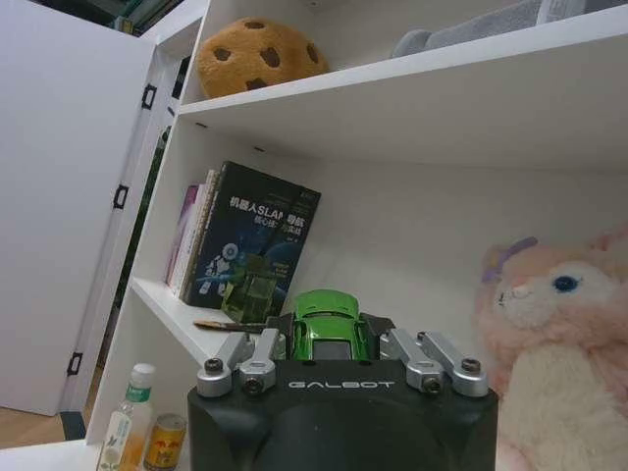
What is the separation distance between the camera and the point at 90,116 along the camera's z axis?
1975 mm

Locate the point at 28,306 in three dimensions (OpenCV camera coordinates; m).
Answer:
(-1.438, 0.347, 1.949)

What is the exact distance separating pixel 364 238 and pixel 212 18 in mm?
536

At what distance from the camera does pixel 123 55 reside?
6.579 feet

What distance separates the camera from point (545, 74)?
0.261 meters

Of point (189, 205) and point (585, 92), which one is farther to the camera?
point (189, 205)

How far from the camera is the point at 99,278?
2.099m

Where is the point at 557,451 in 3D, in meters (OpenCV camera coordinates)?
(0.181, 0.156, 0.278)

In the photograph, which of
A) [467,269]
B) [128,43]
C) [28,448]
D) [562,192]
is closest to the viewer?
[562,192]

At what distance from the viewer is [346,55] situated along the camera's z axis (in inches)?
30.74

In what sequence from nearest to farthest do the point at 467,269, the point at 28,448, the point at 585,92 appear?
the point at 585,92 < the point at 467,269 < the point at 28,448

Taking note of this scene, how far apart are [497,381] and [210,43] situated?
2.268ft

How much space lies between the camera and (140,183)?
213.0cm

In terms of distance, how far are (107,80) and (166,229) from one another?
164.9 cm

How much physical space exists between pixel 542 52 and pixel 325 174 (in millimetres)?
520

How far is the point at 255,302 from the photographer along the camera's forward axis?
630 millimetres

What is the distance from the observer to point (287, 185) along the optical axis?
0.708m

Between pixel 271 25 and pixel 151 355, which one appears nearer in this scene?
pixel 271 25

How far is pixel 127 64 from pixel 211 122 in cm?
167.0

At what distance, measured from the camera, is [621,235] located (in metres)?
0.344

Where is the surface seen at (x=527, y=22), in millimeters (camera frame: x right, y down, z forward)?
(174, -173, 303)

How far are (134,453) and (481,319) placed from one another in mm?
653

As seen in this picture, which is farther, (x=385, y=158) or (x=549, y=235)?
(x=385, y=158)
